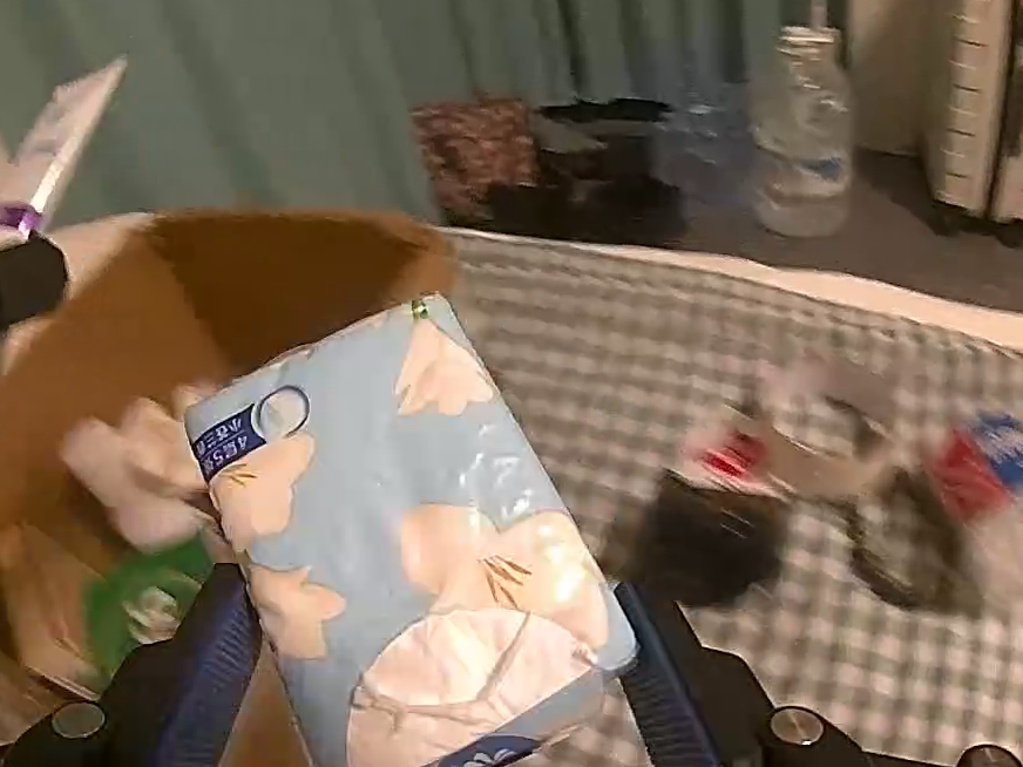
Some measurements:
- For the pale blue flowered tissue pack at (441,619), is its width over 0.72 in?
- Yes
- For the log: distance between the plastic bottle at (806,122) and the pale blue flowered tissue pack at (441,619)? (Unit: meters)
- 1.462 m
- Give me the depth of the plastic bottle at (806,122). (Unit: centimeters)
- 122.9 cm
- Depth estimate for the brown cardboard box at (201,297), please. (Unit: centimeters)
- 45.4 cm
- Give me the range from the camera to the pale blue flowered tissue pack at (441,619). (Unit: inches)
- 3.7 in
